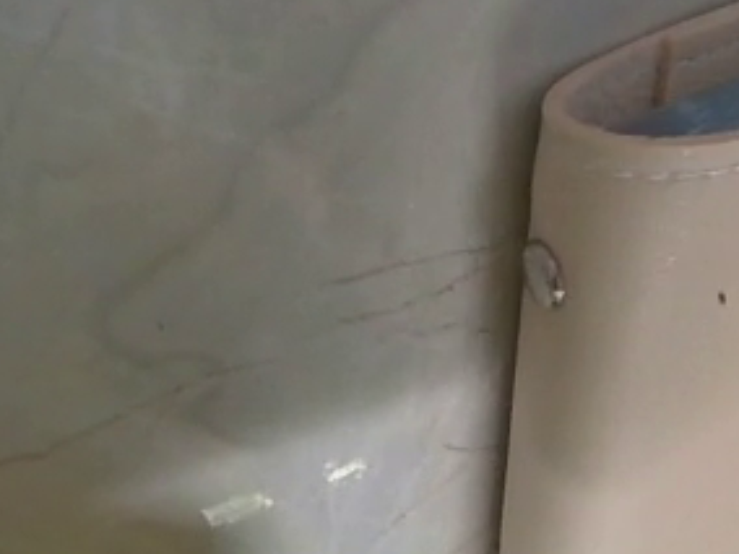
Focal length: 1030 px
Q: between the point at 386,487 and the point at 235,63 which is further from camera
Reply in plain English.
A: The point at 386,487 is deeper.
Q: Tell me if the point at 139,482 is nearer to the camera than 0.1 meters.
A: yes
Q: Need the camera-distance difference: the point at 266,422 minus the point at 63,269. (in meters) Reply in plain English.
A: 0.020 meters.
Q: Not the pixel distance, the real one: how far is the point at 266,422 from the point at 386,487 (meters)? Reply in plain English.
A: Roughly 0.022 meters.
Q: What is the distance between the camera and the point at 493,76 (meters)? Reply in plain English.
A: About 0.086 meters from the camera.
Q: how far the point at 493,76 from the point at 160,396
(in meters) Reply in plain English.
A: It's about 0.038 meters.
